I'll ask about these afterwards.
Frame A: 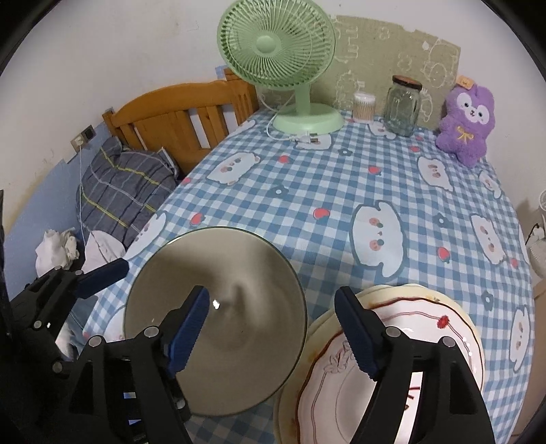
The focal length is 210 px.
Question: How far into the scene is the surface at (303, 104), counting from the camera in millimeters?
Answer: 413mm.

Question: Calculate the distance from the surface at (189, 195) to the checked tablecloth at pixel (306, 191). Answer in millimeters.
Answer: 193mm.

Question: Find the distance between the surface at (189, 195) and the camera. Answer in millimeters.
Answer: 334mm.

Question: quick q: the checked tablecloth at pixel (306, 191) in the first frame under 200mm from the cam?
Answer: No.

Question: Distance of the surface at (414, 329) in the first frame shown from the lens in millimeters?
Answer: 138mm.

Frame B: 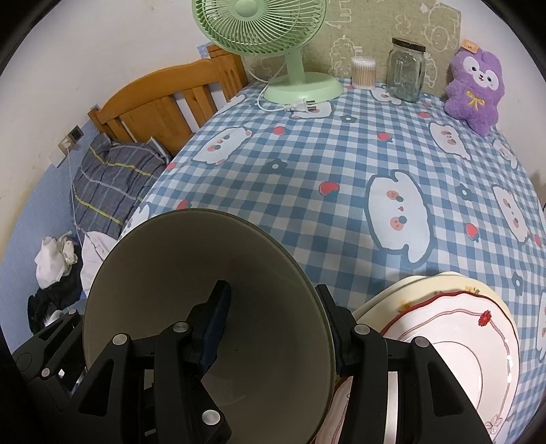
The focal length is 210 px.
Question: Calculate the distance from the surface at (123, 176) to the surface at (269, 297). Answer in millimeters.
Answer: 861mm.

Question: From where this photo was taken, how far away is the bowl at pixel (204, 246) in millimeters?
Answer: 104mm.

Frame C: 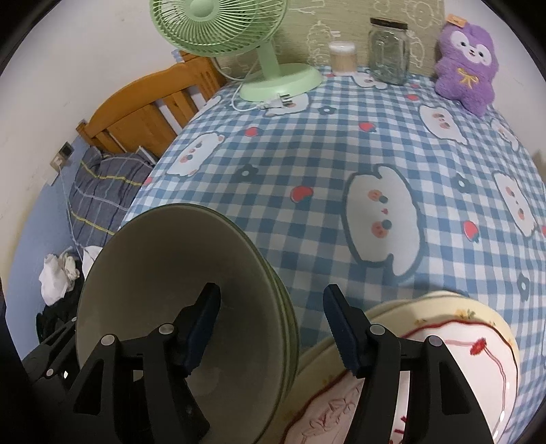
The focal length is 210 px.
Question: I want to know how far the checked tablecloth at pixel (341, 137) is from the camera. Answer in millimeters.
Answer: 233mm.

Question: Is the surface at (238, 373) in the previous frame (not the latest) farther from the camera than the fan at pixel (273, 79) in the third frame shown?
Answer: No.

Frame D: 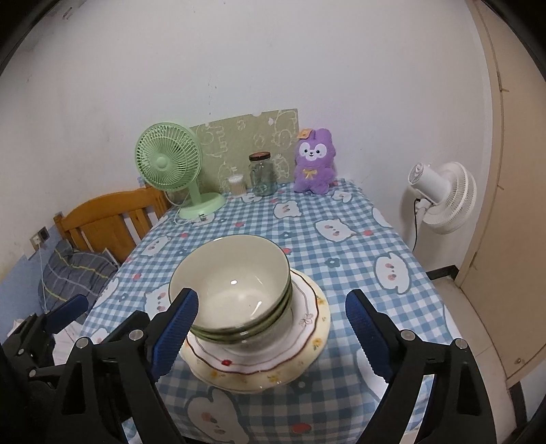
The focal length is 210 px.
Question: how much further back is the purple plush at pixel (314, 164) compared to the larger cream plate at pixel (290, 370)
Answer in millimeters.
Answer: 435mm.

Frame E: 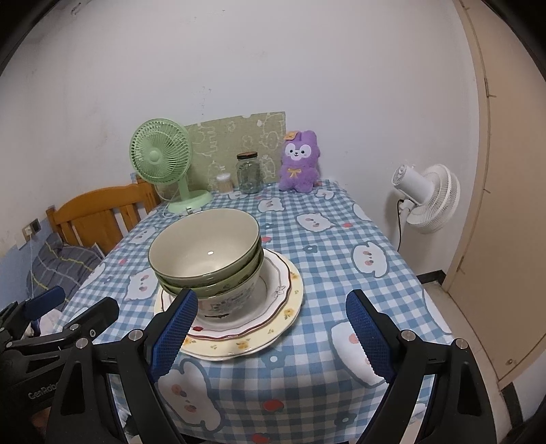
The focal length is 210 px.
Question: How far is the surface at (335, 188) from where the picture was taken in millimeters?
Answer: 694mm.

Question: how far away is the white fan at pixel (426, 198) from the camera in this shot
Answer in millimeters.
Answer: 612mm.

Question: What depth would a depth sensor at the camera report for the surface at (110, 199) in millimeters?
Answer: 770mm.

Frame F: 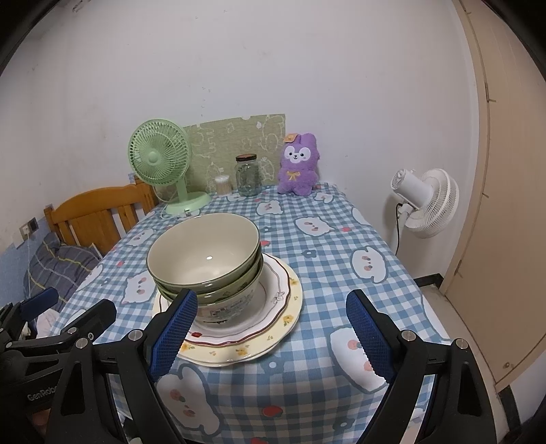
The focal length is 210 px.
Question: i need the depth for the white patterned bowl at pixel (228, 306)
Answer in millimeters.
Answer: 193mm.

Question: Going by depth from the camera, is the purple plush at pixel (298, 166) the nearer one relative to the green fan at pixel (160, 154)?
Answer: No.

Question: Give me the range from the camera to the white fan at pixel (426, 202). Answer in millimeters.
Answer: 614mm.

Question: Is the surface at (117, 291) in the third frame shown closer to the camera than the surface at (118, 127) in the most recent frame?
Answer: Yes.

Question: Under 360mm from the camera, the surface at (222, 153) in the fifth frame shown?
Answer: No.

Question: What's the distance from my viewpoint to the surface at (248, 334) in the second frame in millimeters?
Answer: 106mm.

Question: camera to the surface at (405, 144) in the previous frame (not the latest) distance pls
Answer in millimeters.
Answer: 712mm.

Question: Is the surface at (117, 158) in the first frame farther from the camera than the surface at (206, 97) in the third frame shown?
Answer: Yes.

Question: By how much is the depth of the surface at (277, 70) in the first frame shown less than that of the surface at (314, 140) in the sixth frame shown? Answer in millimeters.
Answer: 384mm.

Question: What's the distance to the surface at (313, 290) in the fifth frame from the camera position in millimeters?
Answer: 311mm.

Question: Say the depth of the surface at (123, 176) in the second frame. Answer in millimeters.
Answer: 663mm.

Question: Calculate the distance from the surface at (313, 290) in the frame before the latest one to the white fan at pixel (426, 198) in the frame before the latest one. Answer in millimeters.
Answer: 629mm.

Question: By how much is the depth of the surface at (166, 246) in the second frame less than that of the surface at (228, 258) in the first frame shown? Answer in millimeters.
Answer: 55mm.

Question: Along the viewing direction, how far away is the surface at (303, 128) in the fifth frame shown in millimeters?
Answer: 700mm.

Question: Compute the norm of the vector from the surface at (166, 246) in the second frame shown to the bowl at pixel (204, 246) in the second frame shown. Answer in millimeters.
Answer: 23mm.

